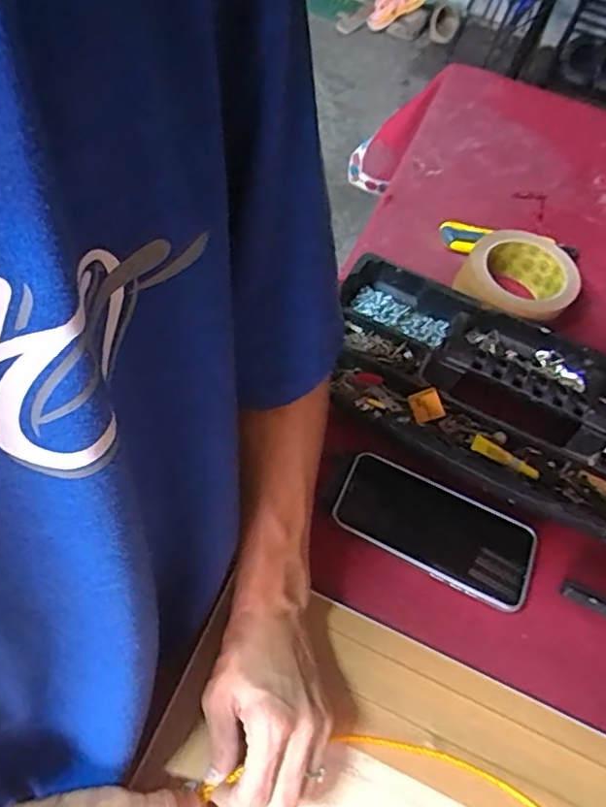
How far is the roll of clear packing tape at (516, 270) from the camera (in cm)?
61.7
